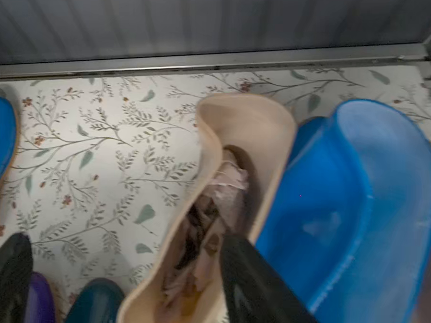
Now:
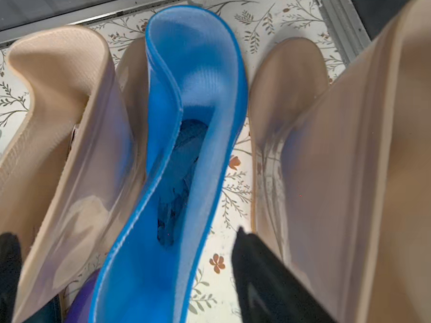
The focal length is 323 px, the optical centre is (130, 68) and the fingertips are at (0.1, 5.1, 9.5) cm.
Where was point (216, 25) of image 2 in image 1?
[404, 125]
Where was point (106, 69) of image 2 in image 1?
[291, 142]
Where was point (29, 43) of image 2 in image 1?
[215, 101]
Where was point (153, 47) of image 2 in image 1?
[343, 132]
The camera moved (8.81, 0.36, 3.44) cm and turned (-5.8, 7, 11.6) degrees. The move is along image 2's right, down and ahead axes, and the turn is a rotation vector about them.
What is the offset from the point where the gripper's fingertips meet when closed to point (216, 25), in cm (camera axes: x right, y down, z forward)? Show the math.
Same point in image 1: (404, 125)
Lens distortion: small
Without the rotation = (404, 125) rotated by (5.8, -7, -11.6) degrees = (344, 41)
Shift in x = 344 - 216 = 128 px
Pixels from centre = 344 - 130 = 214 px
Depth = (focal length * move right - pixels from centre * move ahead) / shift = (323 * 8.81 - 214 * 3.44) / 128 = (2845.63 - 736.16) / 128 = 2109.47 / 128 = 16.5 cm
Right of the camera = (x - centre x) * depth / focal length = (216 - 130) * 16.5 / 323 = 4.4 cm
Down from the camera = (y - centre y) * depth / focal length = (25 - 68) * 16.5 / 323 = -2.2 cm
Offset = (right, down, depth) - fingertips = (4.4, -2.2, 16.5) - (0.1, 5.1, 9.5) = (4.3, -7.3, 7.0) cm
Between the fingers? no
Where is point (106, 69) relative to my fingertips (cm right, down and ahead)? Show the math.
Same point in image 1: (291, 142)
Lens distortion: small
Without the rotation = (291, 142) rotated by (5.8, -7, -11.6) degrees = (250, 78)
Shift in x = 250 - 106 = 144 px
Pixels from centre = 250 - 130 = 120 px
Depth = (focal length * move right - pixels from centre * move ahead) / shift = (323 * 8.81 - 120 * 3.44) / 144 = (2845.63 - 412.8) / 144 = 2432.83 / 144 = 16.9 cm
Right of the camera = (x - centre x) * depth / focal length = (106 - 130) * 16.9 / 323 = -1.3 cm
Down from the camera = (y - centre y) * depth / focal length = (69 - 68) * 16.9 / 323 = 0.1 cm
Offset = (right, down, depth) - fingertips = (-1.3, 0.1, 16.9) - (0.1, 5.1, 9.5) = (-1.4, -5.0, 7.4) cm
Between the fingers? no
